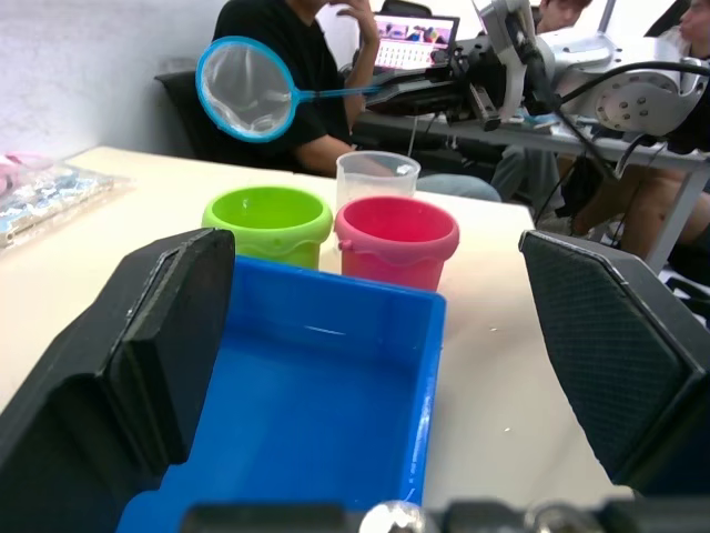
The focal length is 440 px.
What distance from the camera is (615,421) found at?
6.8 cm

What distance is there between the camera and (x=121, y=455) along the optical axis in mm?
62

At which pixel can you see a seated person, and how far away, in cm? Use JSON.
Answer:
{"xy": [294, 44], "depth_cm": 101.6}

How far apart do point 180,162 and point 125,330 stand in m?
0.777

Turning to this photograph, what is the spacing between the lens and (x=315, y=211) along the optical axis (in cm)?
40.4

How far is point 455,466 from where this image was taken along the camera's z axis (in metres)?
0.275

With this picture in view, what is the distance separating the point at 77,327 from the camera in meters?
0.059

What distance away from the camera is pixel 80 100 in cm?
74.1

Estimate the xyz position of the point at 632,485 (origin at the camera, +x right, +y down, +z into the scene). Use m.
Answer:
(0.043, 0.034, 0.066)

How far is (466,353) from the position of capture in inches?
14.80

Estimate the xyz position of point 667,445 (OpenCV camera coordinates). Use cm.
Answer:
(4.4, 2.6, 6.1)

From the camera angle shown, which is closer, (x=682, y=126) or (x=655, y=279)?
(x=655, y=279)

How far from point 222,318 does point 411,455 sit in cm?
15.1

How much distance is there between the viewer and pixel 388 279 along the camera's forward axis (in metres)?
0.366

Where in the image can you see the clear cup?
(377, 178)

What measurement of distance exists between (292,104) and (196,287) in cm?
32.4

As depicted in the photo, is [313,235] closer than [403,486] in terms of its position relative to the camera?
No

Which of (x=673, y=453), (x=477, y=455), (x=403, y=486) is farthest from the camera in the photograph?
(x=477, y=455)

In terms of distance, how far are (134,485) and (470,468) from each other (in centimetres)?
25.4
